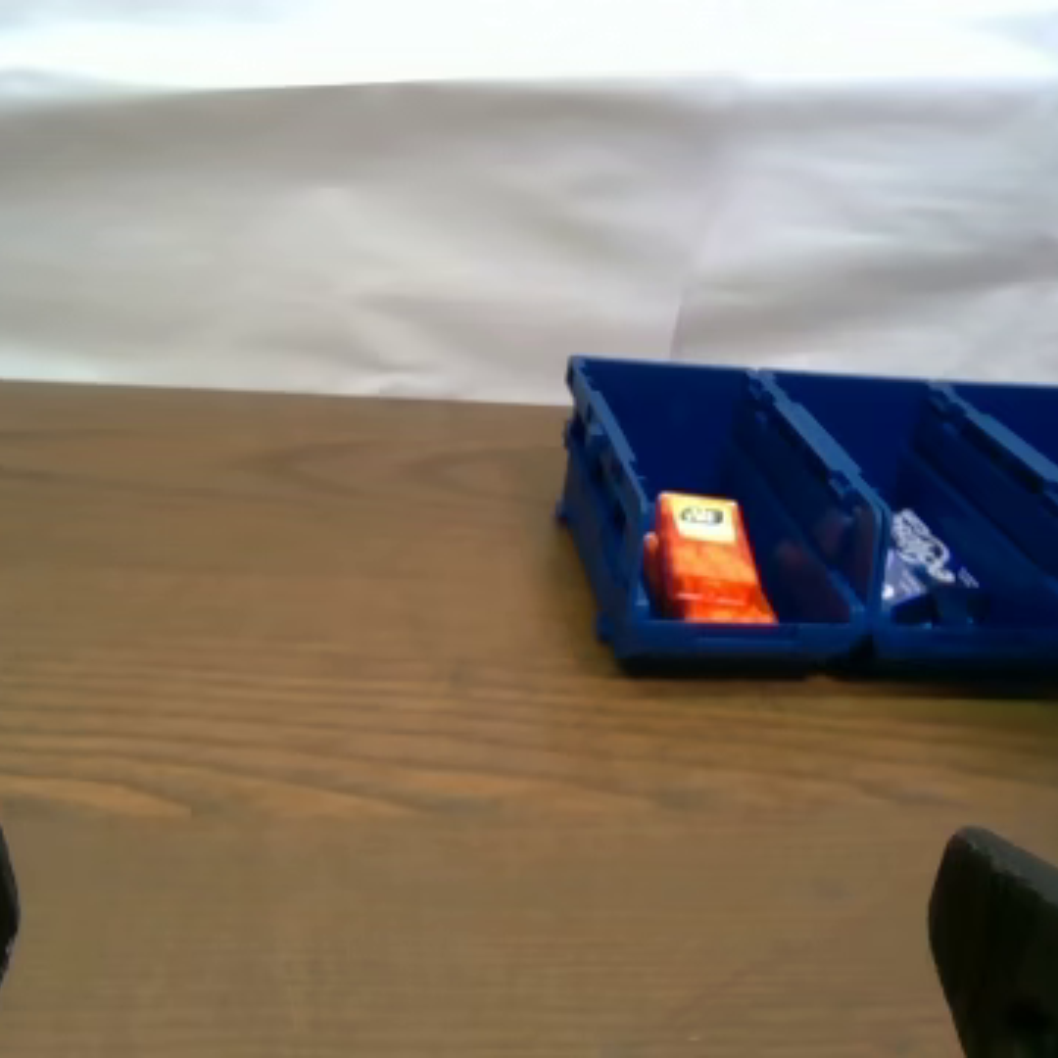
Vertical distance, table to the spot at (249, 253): 89 millimetres
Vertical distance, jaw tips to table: 169 millimetres
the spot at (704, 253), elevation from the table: 109 millimetres
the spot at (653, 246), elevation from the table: 111 millimetres
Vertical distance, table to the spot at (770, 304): 79 millimetres
